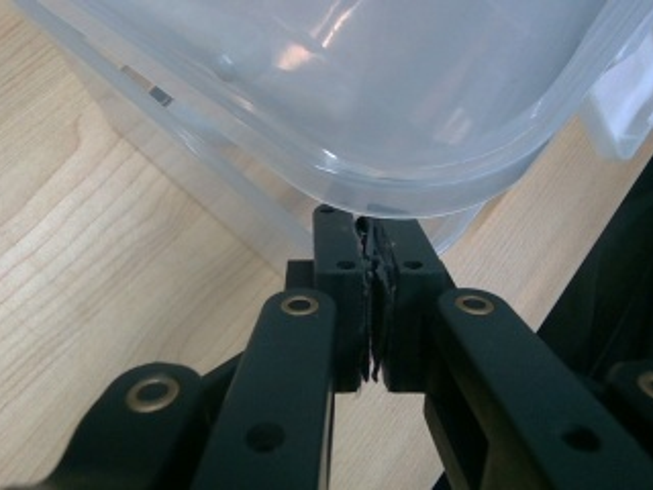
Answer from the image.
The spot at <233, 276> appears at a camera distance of 22.2 centimetres.
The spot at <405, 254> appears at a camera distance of 9.3 centimetres.
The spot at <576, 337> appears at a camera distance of 28.7 centimetres.
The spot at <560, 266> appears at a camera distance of 24.6 centimetres.
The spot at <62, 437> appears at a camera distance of 19.6 centimetres.
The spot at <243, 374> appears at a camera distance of 6.3 centimetres.
